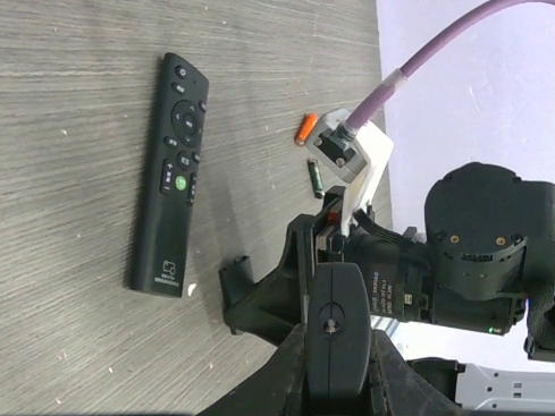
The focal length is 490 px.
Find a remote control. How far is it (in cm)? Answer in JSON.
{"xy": [169, 184], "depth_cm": 30.0}
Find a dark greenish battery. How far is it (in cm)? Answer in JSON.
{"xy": [313, 172], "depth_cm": 51.7}
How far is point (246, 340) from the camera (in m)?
0.41
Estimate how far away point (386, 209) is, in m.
0.78
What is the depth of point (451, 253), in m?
0.24
